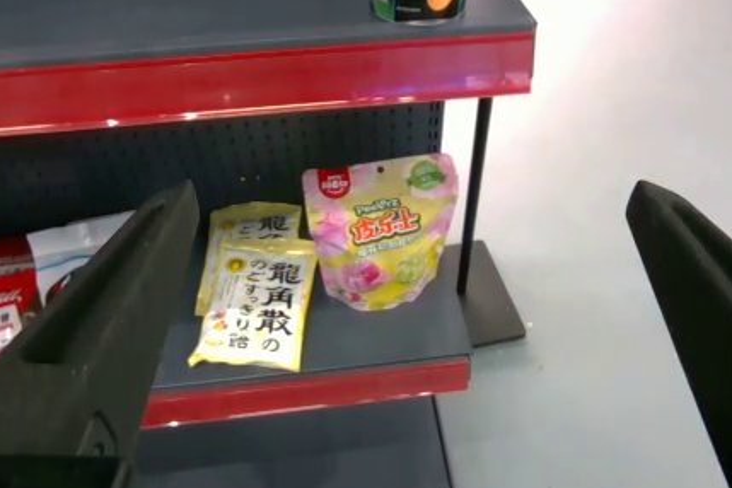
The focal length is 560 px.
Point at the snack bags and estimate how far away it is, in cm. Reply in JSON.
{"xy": [258, 306], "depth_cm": 70.8}
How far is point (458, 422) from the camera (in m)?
1.194
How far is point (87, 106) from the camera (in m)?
0.356
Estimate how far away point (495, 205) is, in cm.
161.4
